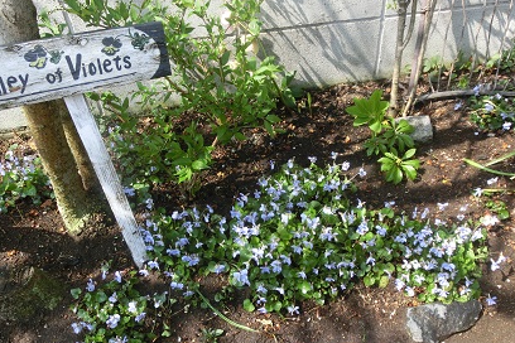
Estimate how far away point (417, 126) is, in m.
1.239
